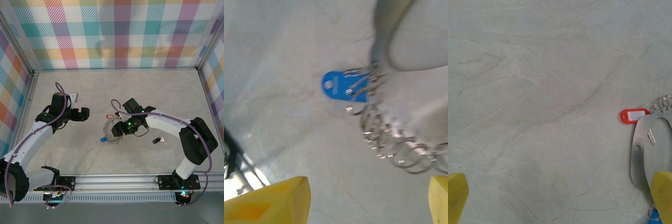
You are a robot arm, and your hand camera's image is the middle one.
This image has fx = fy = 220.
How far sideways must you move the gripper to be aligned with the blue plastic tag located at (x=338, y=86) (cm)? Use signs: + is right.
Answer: -2
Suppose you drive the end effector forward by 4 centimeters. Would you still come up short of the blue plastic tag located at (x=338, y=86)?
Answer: Yes.
